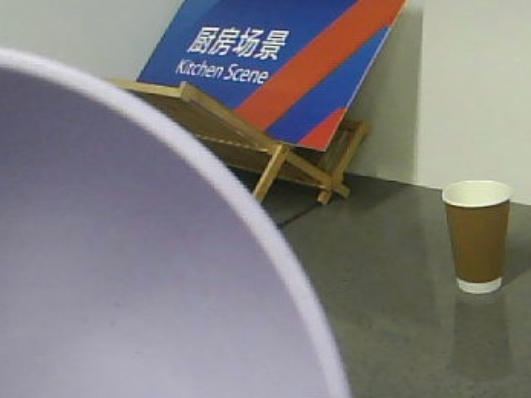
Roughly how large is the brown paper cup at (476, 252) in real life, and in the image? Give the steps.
Actual span ≈ 14.8 cm
Edges: (476, 181), (476, 293)
Span in pixels = 293 - 181 = 112 px
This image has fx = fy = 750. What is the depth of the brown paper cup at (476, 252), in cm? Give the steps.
Distance from the camera = focal length · actual span / span in pixels = 750 · 14.8 / 112 = 99.1 cm
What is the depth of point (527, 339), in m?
0.817
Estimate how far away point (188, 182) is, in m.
0.141
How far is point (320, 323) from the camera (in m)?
0.120
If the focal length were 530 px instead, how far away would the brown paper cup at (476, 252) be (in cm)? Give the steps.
Distance from the camera = focal length · actual span / span in pixels = 530 · 14.8 / 112 = 70.0 cm
